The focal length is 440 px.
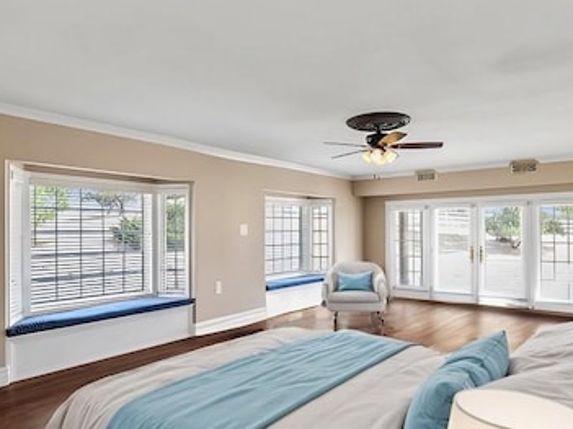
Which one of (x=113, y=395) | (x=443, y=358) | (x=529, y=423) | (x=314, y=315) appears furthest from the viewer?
(x=314, y=315)

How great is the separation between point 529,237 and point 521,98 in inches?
161

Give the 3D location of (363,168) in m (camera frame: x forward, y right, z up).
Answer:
(7.43, 1.29, 0.75)

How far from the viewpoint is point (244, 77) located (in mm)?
3080

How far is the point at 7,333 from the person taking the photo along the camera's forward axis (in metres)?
3.73

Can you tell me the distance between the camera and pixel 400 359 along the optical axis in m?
2.58

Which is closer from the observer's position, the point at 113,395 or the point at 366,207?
the point at 113,395

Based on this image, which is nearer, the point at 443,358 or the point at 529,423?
the point at 529,423

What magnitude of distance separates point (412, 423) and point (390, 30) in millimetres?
1904

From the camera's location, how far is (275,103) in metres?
3.70

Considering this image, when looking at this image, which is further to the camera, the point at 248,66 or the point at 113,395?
the point at 248,66

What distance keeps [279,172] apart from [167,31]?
4.32 metres

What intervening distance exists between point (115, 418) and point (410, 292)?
6880 millimetres

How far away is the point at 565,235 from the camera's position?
6669mm

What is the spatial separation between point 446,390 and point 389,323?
15.4 ft

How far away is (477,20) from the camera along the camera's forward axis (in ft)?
7.39

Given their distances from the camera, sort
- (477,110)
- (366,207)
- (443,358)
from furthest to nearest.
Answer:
(366,207) > (477,110) > (443,358)

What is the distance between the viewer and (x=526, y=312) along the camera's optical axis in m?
6.76

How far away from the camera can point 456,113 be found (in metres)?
3.97

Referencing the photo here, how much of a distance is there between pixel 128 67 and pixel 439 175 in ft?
18.7

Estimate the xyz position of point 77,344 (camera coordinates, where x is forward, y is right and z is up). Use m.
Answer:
(4.26, -2.01, -1.27)

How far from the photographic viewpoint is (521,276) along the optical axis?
6.99m

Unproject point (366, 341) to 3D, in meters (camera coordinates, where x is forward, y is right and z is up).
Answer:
(2.92, 0.54, -0.85)
